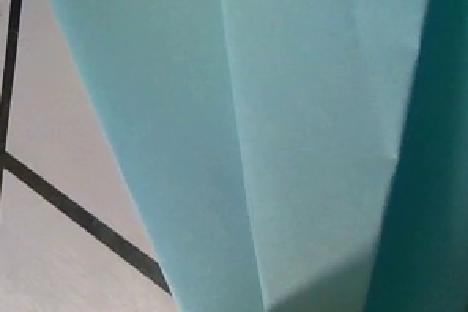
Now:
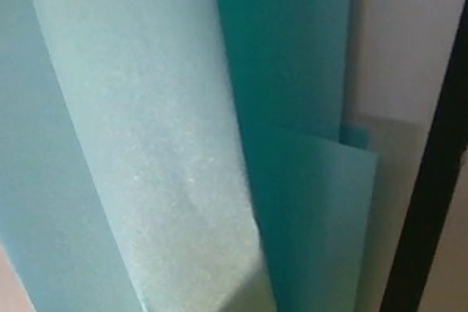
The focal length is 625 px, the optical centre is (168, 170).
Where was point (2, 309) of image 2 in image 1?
[82, 190]
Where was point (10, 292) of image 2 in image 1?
[94, 171]
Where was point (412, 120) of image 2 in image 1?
out of view
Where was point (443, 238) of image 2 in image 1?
out of view
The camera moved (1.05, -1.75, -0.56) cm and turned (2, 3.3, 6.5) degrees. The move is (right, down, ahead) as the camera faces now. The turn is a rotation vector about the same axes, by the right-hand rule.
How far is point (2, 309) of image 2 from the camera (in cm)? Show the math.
Match in image 1: (82, 190)
Lens distortion: small
With the camera's turn undone = (82, 190) rotated by (-2, -3.3, -6.5) degrees = (49, 224)
Parallax in y = 224 − 309 = -85 px
Pixels from centre = 224 − 170 = 54 px
Depth = (focal length × move down − pixels from centre × move ahead) ÷ parallax = (625 × (-1.75) − 54 × (-0.56)) ÷ (-85) = (-1093.75 − (-30.24)) ÷ (-85) = -1063.51 ÷ (-85) = 12.5 cm
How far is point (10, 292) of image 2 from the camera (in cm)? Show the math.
Match in image 1: (94, 171)
Lens distortion: small
With the camera's turn undone = (94, 171) rotated by (-2, -3.3, -6.5) degrees = (59, 203)
Parallax in y = 203 − 292 = -89 px
Pixels from centre = 203 − 170 = 33 px
Depth = (focal length × move down − pixels from centre × move ahead) ÷ parallax = (625 × (-1.75) − 33 × (-0.56)) ÷ (-89) = (-1093.75 − (-18.48)) ÷ (-89) = -1075.27 ÷ (-89) = 12.1 cm
